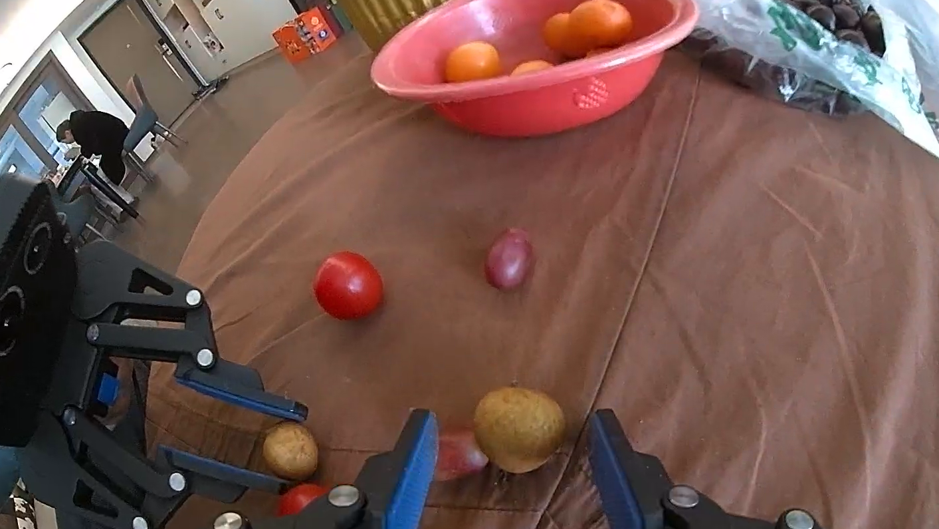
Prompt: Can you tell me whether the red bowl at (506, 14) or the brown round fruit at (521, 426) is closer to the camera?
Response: the brown round fruit

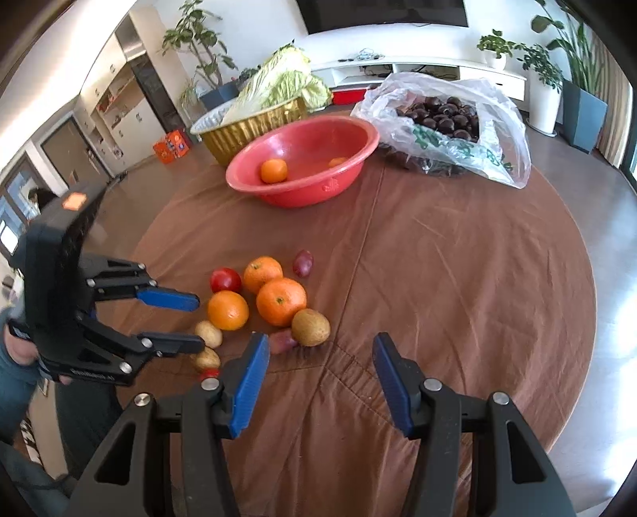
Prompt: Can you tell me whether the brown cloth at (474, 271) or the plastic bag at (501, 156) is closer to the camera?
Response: the brown cloth

